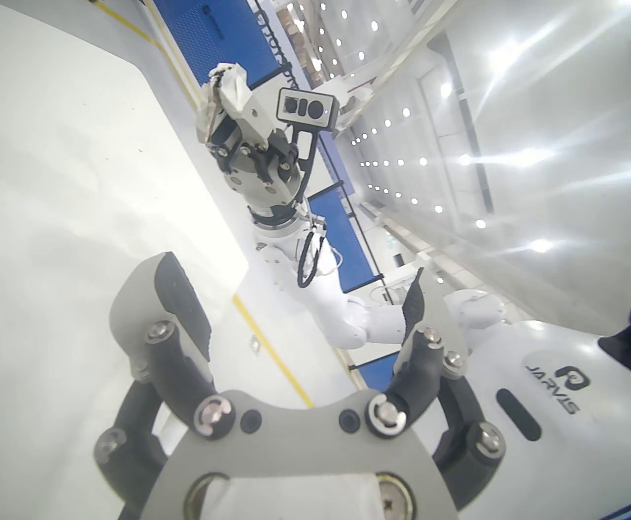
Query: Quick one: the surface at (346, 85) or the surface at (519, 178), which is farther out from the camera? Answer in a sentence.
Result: For the surface at (519, 178) versus the surface at (346, 85), the deeper object is the surface at (346, 85).
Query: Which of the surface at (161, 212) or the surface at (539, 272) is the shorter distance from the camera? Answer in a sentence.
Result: Of the surface at (161, 212) and the surface at (539, 272), the camera is closer to the surface at (161, 212).
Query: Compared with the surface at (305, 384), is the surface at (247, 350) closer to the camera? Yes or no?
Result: Yes.
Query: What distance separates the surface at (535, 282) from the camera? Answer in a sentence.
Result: Along the camera's viewing axis, the surface at (535, 282) is 3.71 meters out.
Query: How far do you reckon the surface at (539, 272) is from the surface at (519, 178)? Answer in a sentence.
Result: distance from the surface at (539, 272) to the surface at (519, 178) is roughly 1.57 meters
